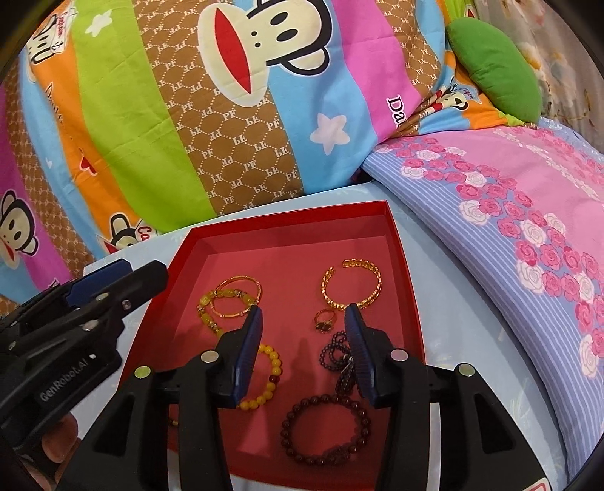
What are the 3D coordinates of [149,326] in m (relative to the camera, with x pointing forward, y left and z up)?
(0.191, 0.156, -0.074)

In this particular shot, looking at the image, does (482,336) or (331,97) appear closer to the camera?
(482,336)

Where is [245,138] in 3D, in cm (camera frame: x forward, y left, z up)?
(27.9, 7.7, 15.5)

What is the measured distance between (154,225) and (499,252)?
48.0cm

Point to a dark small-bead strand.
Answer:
(340,355)

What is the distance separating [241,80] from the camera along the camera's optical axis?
0.238 m

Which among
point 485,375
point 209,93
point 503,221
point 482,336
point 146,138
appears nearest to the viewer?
point 485,375

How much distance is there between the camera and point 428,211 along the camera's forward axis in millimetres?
223

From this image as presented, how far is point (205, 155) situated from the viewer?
0.287m

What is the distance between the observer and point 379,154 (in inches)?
12.71

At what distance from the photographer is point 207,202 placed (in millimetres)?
331

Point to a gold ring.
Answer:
(324,320)

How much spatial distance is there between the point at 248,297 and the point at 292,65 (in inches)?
11.68

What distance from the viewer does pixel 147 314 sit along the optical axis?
0.627ft

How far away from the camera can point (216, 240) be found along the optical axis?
288 millimetres

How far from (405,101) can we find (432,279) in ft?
0.992

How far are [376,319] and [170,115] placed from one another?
1.178ft

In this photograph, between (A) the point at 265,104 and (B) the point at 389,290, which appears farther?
(A) the point at 265,104

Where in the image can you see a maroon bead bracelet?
(325,429)

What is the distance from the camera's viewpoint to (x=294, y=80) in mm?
247

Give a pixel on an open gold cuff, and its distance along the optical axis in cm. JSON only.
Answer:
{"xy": [353, 283], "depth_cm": 22.2}
